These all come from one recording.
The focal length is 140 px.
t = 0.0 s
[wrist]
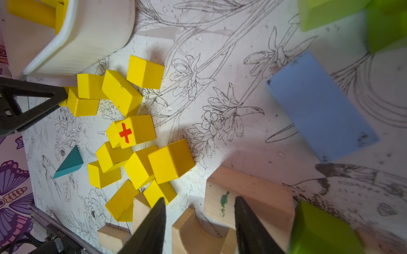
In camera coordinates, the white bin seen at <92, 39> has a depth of 149mm.
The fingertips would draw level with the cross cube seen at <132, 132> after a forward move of 69mm.
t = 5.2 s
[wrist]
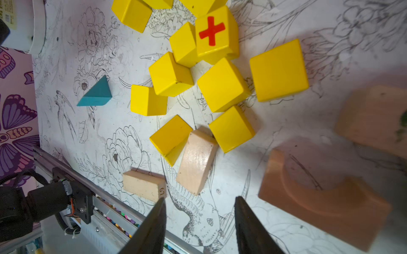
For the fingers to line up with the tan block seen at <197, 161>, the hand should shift 3mm to the left.
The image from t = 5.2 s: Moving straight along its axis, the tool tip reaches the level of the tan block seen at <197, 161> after 53mm.
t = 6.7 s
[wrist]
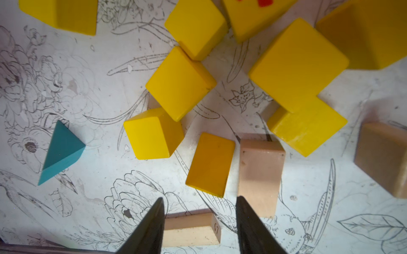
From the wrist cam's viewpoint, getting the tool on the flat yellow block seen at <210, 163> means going up.
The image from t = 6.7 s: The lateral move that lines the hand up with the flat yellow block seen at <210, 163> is 8mm to the right.
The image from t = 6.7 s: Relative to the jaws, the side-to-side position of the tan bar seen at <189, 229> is 11mm to the left.
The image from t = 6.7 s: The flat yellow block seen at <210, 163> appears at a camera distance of 112mm.
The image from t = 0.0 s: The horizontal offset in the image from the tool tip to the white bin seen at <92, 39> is 113mm to the left.
